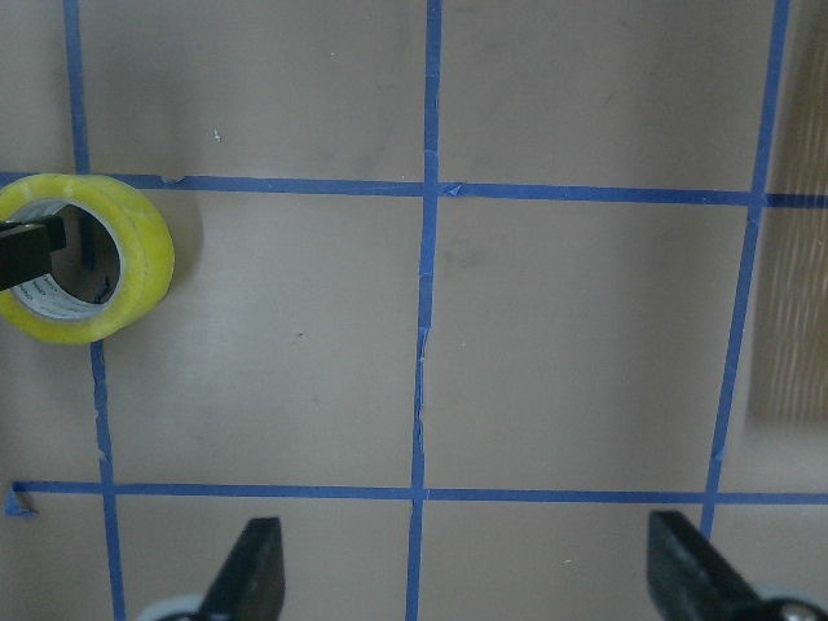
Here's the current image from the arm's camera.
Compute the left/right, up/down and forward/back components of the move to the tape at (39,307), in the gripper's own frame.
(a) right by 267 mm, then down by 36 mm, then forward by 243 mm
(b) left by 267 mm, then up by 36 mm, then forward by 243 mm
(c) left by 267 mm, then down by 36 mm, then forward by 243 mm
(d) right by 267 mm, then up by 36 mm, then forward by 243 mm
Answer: (b) left by 267 mm, then up by 36 mm, then forward by 243 mm
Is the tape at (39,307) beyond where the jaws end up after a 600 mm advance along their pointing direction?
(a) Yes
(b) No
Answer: (b) No
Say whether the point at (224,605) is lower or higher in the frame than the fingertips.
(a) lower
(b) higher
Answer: (a) lower
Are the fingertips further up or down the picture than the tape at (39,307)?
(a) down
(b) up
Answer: (a) down
